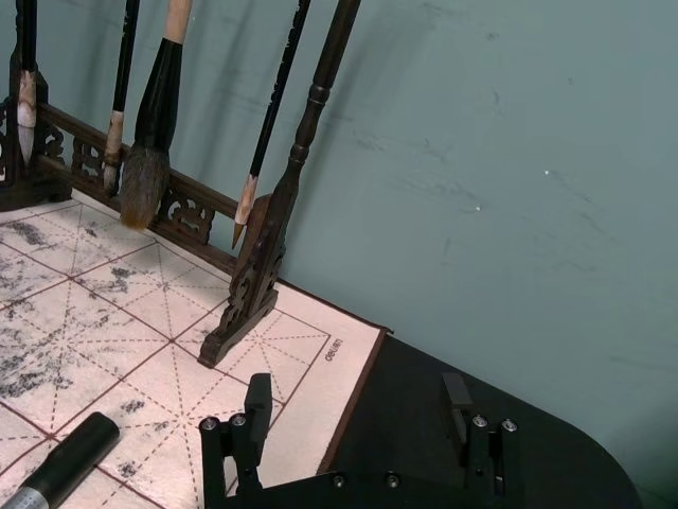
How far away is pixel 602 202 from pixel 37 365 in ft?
1.424

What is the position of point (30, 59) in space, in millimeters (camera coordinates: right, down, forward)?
(-234, -149, 316)

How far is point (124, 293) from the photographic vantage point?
34.0 cm

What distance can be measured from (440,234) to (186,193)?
0.748 feet

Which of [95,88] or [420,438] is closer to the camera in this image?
[420,438]

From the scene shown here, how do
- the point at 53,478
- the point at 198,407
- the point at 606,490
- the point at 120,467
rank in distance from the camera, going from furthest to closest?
the point at 606,490 > the point at 198,407 > the point at 120,467 > the point at 53,478

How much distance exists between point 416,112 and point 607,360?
0.292m

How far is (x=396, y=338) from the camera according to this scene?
41.7cm

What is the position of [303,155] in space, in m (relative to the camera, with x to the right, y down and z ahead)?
(-0.022, -0.067, 0.281)

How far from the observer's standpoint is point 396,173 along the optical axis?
1.270ft

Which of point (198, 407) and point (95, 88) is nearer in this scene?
point (198, 407)

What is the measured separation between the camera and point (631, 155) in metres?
0.329

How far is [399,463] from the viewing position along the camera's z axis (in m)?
0.287

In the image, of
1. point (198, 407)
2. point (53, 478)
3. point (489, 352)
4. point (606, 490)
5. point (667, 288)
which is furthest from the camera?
point (489, 352)

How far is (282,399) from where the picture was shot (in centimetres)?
30.3

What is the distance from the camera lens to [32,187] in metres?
0.388

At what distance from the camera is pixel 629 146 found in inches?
12.87

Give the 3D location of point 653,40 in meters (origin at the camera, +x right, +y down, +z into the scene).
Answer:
(0.230, -0.156, 0.301)

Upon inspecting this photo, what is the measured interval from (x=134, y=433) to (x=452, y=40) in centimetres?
36.4

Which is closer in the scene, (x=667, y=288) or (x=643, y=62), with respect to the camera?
(x=643, y=62)

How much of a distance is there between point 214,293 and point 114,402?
0.141 meters

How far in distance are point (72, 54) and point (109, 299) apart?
0.950 feet

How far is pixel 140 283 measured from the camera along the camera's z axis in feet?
1.172
